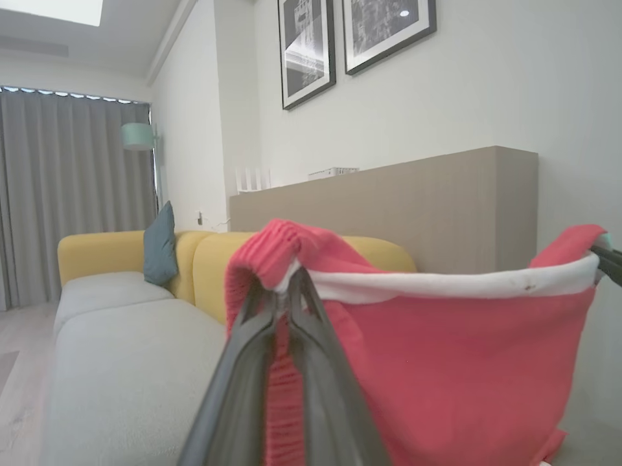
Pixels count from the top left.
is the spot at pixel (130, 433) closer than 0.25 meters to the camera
No.
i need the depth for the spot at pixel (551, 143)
0.91 meters, roughly.
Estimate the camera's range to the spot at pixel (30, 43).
It's about 2.55 meters away.
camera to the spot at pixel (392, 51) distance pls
1.27 meters, roughly.
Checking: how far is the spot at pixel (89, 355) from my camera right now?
The depth is 0.86 meters.
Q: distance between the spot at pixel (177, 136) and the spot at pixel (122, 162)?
Looks like 1.09 meters.
